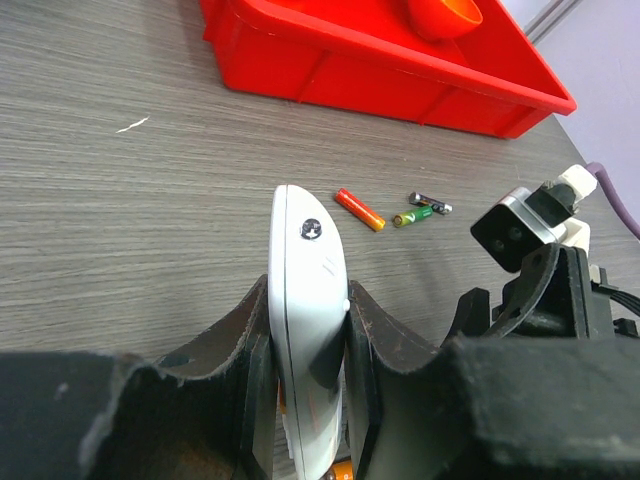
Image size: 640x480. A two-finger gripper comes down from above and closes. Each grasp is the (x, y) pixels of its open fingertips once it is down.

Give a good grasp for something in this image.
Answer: [[396, 179], [439, 236]]

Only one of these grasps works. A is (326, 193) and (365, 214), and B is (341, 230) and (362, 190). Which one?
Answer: B

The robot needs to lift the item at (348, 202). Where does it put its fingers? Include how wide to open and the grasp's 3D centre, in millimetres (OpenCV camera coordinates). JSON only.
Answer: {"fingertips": [[346, 223], [365, 201]], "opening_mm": 34, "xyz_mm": [27, -23, 297]}

